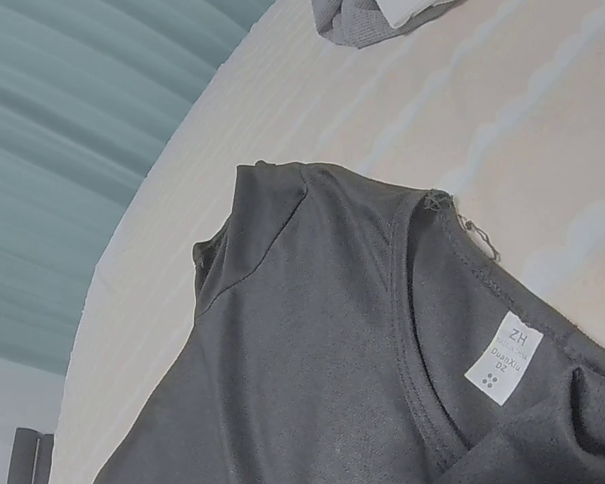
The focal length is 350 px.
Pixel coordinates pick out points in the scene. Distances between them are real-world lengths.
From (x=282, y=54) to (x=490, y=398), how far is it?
621mm

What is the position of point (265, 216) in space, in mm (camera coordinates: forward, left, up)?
(301, 31, 22)

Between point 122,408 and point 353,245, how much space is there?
16.19 inches

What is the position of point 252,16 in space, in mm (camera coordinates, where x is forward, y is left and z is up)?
(1323, 190, 891)

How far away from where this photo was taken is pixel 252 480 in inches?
6.83

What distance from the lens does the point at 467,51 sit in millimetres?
233

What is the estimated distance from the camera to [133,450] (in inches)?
12.51

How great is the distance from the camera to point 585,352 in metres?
0.096

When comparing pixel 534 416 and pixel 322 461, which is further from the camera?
pixel 322 461

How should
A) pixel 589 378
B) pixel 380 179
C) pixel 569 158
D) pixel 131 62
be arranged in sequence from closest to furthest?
pixel 589 378, pixel 569 158, pixel 380 179, pixel 131 62

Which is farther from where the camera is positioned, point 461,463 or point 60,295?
point 60,295

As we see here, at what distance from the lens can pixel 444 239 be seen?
0.545 ft

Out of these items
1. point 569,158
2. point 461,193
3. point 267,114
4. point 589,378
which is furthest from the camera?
point 267,114

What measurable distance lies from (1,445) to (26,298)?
952 mm

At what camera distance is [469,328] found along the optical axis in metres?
0.136

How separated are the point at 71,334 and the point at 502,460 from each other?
97.69 inches

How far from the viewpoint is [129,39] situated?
125.5 cm

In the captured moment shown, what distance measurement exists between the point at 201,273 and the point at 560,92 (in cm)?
32.3

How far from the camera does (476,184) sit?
174 mm

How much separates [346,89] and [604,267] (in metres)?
0.280

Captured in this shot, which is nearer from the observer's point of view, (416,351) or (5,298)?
(416,351)

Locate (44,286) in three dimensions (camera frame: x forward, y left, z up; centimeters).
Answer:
(172.5, 145.3, -17.1)

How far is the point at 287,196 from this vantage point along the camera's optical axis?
0.290 m
